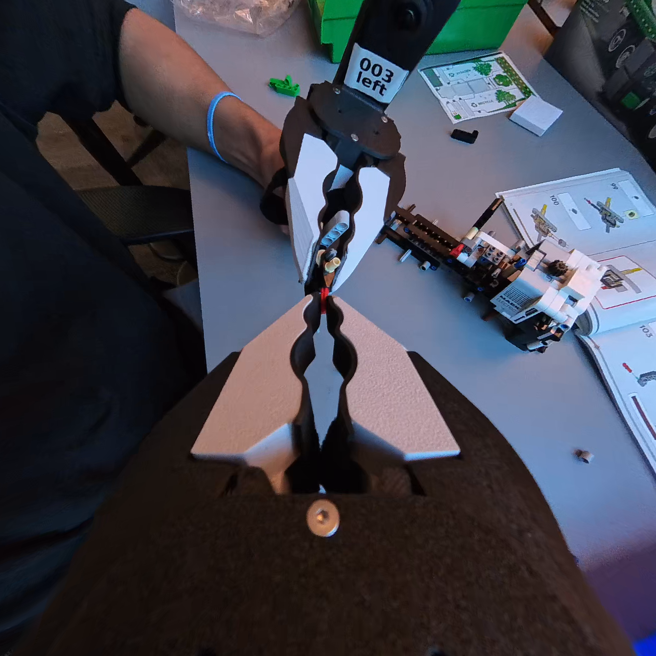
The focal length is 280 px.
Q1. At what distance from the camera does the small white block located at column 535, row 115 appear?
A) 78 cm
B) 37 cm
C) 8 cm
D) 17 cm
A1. B

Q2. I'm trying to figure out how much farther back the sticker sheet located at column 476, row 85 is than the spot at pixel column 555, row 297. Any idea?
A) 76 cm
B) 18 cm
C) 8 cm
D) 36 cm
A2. B

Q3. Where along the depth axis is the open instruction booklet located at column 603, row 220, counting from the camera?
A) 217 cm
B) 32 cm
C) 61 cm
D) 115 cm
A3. B

